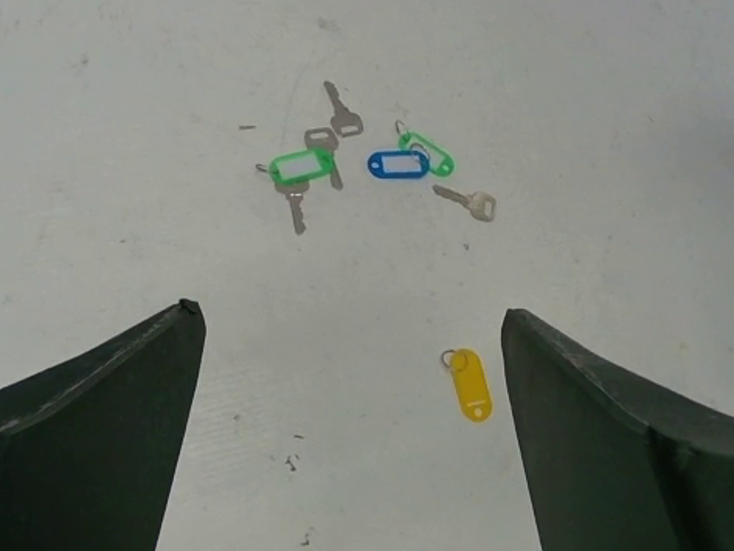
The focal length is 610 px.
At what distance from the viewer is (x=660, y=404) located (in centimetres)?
8.8

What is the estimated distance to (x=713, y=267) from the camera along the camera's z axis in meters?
0.514

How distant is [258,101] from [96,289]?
0.596 feet

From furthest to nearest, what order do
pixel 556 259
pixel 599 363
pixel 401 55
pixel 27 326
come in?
1. pixel 401 55
2. pixel 556 259
3. pixel 27 326
4. pixel 599 363

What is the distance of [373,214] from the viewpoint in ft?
1.458

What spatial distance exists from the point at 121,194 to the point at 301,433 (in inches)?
7.63

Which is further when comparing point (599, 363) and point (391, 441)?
point (391, 441)

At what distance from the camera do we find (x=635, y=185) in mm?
526

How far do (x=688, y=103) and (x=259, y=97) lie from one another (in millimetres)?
420

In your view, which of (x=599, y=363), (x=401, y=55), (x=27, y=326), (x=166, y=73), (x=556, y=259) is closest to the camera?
(x=599, y=363)

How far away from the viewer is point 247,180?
1.401 ft

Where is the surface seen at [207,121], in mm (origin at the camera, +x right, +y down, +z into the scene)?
(-115, -111, 436)

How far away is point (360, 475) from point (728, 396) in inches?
11.78

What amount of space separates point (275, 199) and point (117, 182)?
4.14 inches

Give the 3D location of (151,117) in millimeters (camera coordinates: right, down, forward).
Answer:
(-152, -112, 426)

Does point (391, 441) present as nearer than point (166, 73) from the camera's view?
Yes

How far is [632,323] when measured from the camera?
47.0 cm

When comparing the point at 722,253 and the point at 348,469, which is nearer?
the point at 348,469

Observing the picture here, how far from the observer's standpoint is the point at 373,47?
505mm

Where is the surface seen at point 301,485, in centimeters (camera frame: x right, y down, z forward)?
(-3.8, 12.3, 36.3)

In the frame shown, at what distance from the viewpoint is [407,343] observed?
414mm

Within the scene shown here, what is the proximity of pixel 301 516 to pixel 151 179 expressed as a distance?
0.773ft

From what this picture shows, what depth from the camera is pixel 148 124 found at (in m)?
0.423
